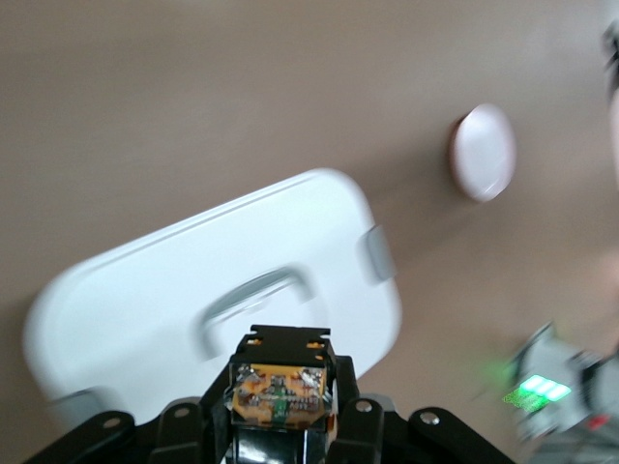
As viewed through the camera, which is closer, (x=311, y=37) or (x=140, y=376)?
(x=140, y=376)

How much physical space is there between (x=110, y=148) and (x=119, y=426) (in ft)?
1.325

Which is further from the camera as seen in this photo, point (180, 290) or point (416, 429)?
point (180, 290)

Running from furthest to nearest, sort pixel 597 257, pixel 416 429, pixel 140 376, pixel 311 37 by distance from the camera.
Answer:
pixel 597 257
pixel 311 37
pixel 140 376
pixel 416 429

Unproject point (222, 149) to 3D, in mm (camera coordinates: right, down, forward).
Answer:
(-120, -117, 503)

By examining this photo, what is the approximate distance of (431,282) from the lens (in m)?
0.721

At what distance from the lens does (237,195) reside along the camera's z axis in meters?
0.513

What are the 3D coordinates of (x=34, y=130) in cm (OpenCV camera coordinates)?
(-29.6, -11.3, 39.5)

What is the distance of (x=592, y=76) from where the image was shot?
1.100 metres

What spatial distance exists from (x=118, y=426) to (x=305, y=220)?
12.49 inches

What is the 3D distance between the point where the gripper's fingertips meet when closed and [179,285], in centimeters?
20.0

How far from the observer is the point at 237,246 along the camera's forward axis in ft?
1.199

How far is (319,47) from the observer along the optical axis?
22.91 inches

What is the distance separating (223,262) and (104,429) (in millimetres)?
254

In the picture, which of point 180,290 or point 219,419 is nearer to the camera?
point 219,419

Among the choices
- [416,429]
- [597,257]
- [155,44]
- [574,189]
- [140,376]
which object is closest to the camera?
[416,429]

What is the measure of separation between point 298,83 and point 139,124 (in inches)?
9.37

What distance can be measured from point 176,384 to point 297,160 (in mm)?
351

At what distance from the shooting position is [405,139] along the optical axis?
0.680 metres

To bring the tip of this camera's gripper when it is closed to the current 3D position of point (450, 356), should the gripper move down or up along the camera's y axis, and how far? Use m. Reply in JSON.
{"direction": "down", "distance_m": 0.181}

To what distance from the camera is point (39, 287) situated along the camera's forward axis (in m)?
0.397

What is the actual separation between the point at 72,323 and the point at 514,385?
935 mm

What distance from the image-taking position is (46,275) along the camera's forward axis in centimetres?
40.0

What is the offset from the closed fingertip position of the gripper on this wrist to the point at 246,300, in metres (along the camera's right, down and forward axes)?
(-0.055, 0.001, 0.206)

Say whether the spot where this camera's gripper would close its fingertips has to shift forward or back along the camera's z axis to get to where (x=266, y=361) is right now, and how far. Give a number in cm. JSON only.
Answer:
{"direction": "back", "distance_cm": 3.4}

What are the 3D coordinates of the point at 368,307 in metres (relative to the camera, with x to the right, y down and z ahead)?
(0.070, 0.089, 0.464)

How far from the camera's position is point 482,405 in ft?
2.673
